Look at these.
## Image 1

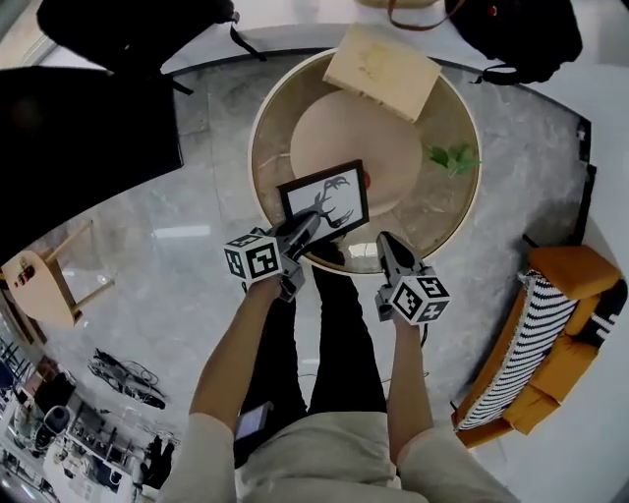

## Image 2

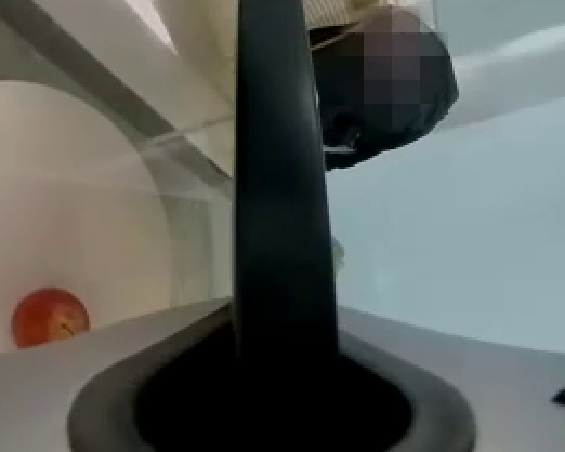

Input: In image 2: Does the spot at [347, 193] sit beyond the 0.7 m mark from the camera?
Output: Yep
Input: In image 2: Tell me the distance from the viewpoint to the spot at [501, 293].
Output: 1.58 m
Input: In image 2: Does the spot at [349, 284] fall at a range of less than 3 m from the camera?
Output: Yep
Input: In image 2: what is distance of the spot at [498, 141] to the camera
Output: 0.89 m
